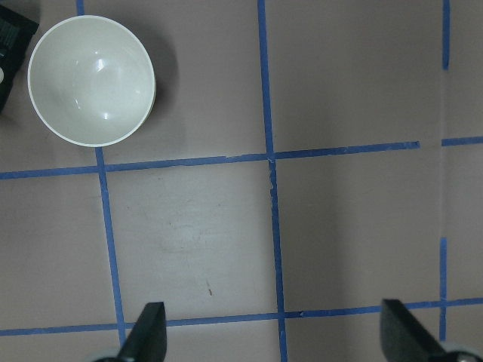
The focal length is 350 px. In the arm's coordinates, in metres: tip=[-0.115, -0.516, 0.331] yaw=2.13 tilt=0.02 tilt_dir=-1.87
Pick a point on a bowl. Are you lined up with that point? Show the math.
Bowl: pixel (91, 75)
Going straight down, the gripper lands at: (257, 199)
Gap right in the picture: about -0.222 m
Gap up in the picture: about 0.177 m
Picture right, in the arm's axes = (cos(yaw), sin(yaw)) = (cos(2.13), sin(2.13)) = (-0.531, 0.848)
Picture up, in the arm's axes = (-sin(yaw), cos(yaw)) = (-0.848, -0.531)
Move = gap right * picture right + gap up * picture up = -0.222 * (-0.531, 0.848) + 0.177 * (-0.848, -0.531) = (-0.032, -0.282) m
Target = tip + move = (-0.115, -0.516) + (-0.032, -0.282) = (-0.147, -0.798) m
Distance to move = sqrt((-0.032)^2 + (-0.282)^2) = 0.284 m
Lined up (within 0.02 m)? 0.284 >= 0.02, so no
